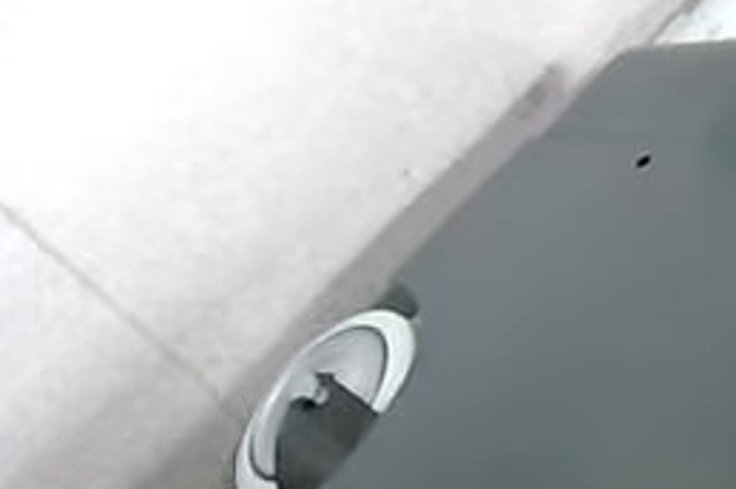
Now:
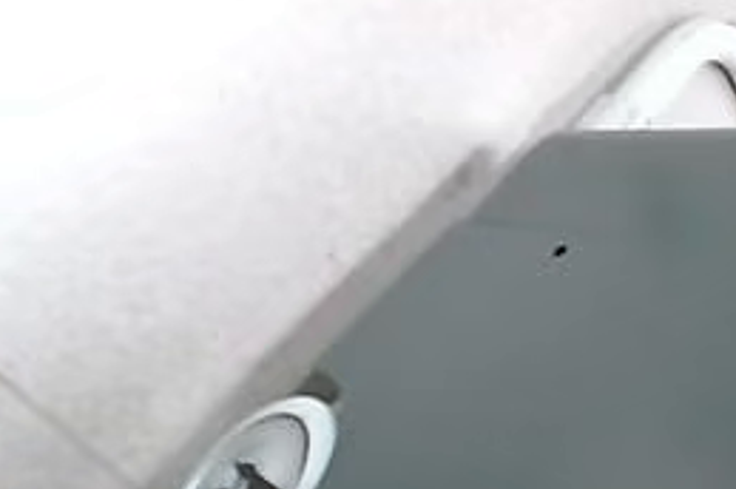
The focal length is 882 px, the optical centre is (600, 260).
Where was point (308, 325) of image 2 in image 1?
[383, 242]
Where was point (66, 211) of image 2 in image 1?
[146, 117]
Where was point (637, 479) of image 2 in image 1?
[734, 382]
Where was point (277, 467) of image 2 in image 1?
[356, 376]
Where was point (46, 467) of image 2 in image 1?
[131, 372]
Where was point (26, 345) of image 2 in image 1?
[110, 250]
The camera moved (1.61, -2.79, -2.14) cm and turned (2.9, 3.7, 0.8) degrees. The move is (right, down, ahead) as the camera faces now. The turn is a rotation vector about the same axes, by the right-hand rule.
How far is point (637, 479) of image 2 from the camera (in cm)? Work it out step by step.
Same point in image 1: (734, 382)
Lens distortion: small
Corrected for the turn = (734, 382) rotated by (-2.9, -3.7, -0.8) degrees = (679, 425)
Disparity in y = 425 − 479 = -54 px
Pixels from centre = 425 − 260 = 165 px
Depth = (focal length × move down − pixels from centre × move ahead) ÷ disparity = (882 × (-2.79) − 165 × (-2.14)) ÷ (-54) = (-2460.78 − (-353.1)) ÷ (-54) = -2107.68 ÷ (-54) = 39.0 cm
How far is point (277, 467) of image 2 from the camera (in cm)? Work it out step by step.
Same point in image 1: (356, 376)
Lens distortion: small
Corrected for the turn = (356, 376) rotated by (-2.9, -3.7, -0.8) degrees = (293, 429)
Disparity in y = 429 − 467 = -38 px
Pixels from centre = 429 − 260 = 169 px
Depth = (focal length × move down − pixels from centre × move ahead) ÷ disparity = (882 × (-2.79) − 169 × (-2.14)) ÷ (-38) = (-2460.78 − (-361.66)) ÷ (-38) = -2099.12 ÷ (-38) = 55.2 cm
